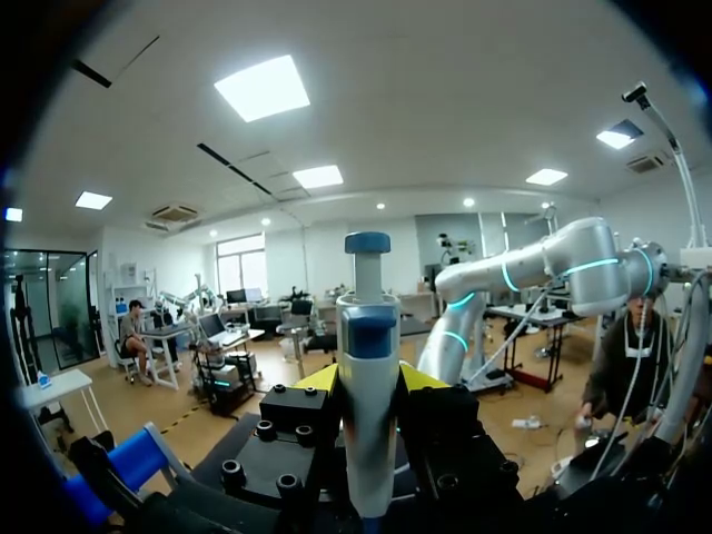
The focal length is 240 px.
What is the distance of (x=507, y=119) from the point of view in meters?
1.666

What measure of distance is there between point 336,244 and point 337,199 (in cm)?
153.7

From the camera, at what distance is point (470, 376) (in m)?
2.111

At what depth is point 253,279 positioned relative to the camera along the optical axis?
534.7 centimetres

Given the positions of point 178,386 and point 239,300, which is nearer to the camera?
point 178,386

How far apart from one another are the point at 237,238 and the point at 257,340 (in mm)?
2652

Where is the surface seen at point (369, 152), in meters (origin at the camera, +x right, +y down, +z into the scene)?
(0.034, -1.485, 2.526)

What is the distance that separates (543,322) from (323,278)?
4.463m

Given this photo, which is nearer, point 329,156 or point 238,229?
point 329,156

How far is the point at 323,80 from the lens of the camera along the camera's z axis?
125.3 cm

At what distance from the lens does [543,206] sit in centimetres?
455.3

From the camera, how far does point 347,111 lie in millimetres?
1694

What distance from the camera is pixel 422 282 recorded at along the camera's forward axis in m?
5.234

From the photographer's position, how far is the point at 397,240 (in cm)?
527.4

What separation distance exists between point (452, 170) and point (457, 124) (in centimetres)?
125.6

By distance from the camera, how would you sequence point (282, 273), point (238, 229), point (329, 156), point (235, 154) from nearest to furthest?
point (235, 154), point (329, 156), point (238, 229), point (282, 273)

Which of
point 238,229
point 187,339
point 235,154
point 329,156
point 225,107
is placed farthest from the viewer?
point 238,229

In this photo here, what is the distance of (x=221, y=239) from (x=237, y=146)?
4151 mm

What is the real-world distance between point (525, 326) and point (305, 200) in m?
4.434

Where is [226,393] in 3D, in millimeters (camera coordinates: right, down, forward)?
(-1557, 1275, 2055)

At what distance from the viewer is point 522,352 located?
8.904ft

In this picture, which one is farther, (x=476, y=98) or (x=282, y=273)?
(x=282, y=273)

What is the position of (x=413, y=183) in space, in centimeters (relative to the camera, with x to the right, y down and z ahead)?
(75.8, -156.1, 360.8)
